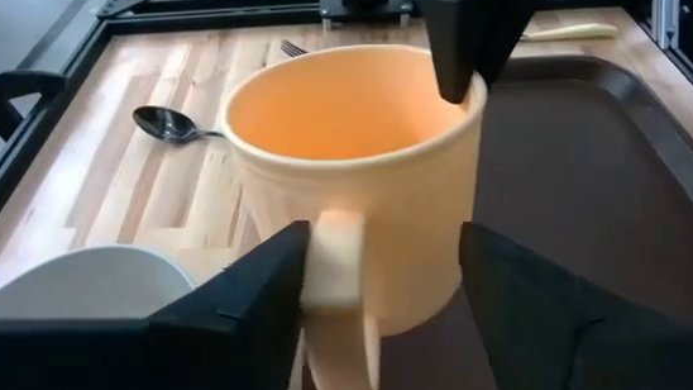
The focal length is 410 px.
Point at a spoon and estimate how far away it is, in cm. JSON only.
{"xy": [172, 125], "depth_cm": 43.3}
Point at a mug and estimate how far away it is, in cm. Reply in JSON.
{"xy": [364, 181], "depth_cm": 10.5}
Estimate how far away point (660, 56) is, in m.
0.489
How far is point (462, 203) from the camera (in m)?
0.129
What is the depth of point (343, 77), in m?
0.169
